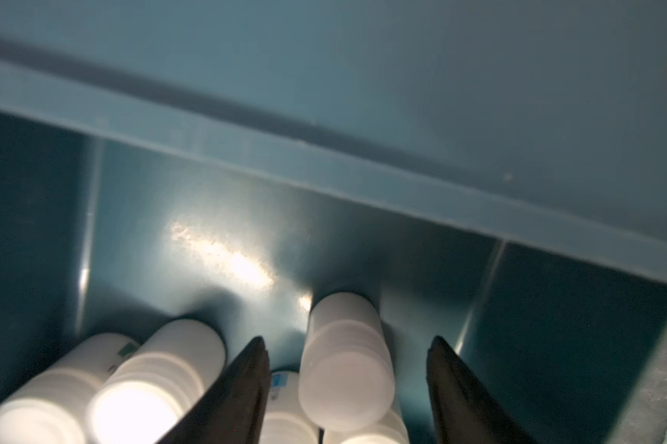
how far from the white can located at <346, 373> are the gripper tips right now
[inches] 0.3
